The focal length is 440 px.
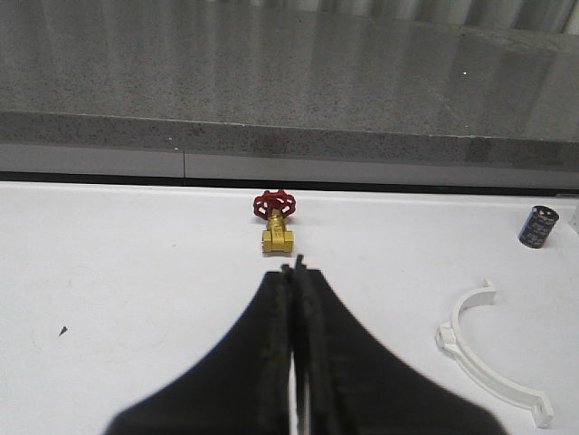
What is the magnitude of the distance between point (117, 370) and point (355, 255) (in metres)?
0.27

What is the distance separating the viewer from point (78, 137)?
0.54 metres

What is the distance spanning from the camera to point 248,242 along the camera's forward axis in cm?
51.6

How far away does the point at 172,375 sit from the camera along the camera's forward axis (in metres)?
0.37

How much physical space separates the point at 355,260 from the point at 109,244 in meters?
0.28

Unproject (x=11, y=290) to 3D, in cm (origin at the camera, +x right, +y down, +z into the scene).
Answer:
(-26.5, 8.8, 42.5)

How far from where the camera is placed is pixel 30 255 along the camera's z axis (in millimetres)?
465

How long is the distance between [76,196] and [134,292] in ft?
0.61

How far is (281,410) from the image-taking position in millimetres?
64

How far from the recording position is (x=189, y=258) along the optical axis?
1.587ft

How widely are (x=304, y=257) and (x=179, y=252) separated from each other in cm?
13.9

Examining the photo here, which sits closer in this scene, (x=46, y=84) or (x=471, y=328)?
(x=471, y=328)

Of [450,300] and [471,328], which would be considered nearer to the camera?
[471,328]

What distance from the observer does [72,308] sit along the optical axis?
16.33 inches

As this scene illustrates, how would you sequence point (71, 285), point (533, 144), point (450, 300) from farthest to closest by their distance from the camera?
point (533, 144), point (450, 300), point (71, 285)

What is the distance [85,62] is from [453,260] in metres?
0.58

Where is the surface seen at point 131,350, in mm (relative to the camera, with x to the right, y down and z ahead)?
(-137, 132, 385)

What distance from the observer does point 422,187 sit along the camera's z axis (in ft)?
2.10

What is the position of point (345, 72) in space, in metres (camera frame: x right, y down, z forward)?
(0.093, -0.211, 0.752)

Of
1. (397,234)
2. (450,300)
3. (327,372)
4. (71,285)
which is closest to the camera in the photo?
(327,372)

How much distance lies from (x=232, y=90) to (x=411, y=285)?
1.178ft

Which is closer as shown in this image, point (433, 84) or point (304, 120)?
point (304, 120)

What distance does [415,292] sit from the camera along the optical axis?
1.567 ft
